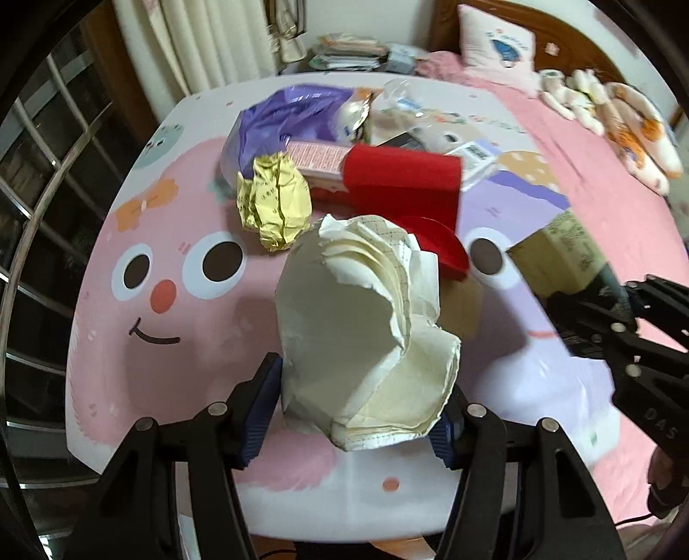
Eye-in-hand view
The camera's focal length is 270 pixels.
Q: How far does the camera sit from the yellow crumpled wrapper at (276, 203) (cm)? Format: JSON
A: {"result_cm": 17.9}
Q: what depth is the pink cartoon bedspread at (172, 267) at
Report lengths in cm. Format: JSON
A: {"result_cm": 22.0}
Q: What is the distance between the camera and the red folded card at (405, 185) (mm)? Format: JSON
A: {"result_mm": 179}
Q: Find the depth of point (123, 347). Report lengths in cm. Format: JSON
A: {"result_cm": 18.9}
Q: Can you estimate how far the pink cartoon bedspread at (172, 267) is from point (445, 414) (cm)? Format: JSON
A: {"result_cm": 25.5}
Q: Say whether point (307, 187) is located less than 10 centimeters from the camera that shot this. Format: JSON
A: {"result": false}
